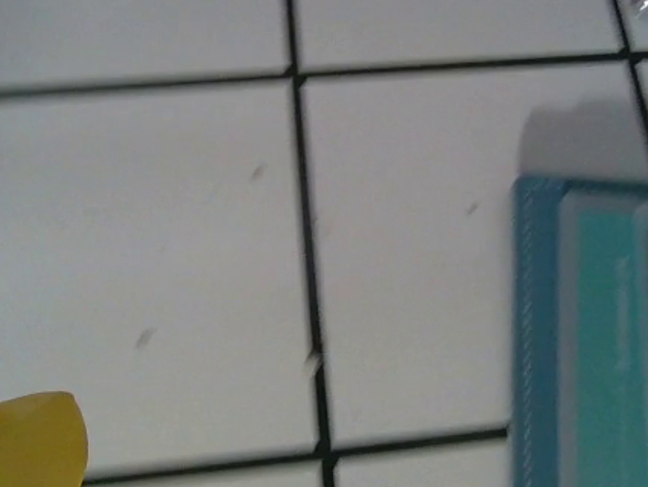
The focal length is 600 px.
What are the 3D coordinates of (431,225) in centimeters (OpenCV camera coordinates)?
(2.8, -0.5, 15.8)

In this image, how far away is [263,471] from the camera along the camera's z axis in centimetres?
14.5

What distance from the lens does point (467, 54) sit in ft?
0.558

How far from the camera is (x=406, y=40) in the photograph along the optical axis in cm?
17.1

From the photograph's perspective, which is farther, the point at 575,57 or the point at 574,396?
the point at 575,57

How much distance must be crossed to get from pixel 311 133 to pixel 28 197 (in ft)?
0.246

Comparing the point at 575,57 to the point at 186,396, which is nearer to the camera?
the point at 186,396

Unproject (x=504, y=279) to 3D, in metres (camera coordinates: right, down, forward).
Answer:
(0.047, 0.009, 0.154)

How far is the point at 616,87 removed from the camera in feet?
0.549

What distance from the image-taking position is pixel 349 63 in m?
0.169

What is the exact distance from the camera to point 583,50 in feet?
0.558

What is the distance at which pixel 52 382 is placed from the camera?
0.150 m

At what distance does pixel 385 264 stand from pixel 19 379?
0.303 feet

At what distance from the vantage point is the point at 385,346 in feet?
0.495

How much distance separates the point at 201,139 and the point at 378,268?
5.9 cm

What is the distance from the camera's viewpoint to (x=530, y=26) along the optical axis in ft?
0.564

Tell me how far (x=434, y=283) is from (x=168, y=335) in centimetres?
6.7

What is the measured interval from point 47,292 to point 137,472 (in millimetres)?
49

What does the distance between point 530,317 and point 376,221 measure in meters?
0.046

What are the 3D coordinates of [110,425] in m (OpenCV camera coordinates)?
(-0.050, 0.042, 0.147)
